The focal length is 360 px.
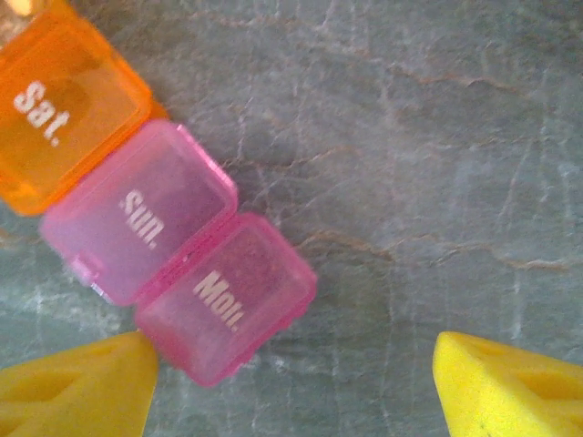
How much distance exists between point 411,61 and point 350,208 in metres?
0.048

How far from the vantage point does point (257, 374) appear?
111mm

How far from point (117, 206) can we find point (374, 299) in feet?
0.258

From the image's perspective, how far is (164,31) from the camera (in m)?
0.098

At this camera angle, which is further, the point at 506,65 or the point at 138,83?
the point at 506,65

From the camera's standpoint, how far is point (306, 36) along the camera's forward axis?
0.102 m

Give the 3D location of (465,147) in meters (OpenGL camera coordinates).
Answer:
(0.053, 0.021, -0.111)

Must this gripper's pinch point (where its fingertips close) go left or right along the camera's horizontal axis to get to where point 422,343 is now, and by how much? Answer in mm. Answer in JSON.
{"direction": "right", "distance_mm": 41}

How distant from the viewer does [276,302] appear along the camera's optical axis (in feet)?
0.285

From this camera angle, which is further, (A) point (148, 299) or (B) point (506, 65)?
(B) point (506, 65)

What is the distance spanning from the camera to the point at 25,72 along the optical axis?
0.077 metres

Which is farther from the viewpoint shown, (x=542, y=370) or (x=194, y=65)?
(x=194, y=65)

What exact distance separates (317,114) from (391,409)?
9.9 centimetres

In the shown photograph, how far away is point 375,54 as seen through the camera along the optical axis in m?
0.105

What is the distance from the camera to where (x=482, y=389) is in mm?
72

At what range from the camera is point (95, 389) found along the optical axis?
0.066m

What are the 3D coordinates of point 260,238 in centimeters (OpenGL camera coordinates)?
(-0.8, -0.5, -8.5)

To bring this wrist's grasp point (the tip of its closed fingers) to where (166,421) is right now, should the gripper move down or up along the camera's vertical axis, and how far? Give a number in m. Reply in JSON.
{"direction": "down", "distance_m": 0.029}

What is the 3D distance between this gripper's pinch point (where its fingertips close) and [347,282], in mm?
28

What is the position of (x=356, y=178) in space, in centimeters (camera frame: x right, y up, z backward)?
(1.9, 1.1, -10.8)

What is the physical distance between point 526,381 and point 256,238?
63mm

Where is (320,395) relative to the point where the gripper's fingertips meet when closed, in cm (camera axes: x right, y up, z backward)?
(0.8, -2.3, -2.1)

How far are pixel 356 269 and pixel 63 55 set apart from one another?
0.307 ft

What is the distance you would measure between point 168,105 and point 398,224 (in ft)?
0.252

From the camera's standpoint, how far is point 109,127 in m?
0.078
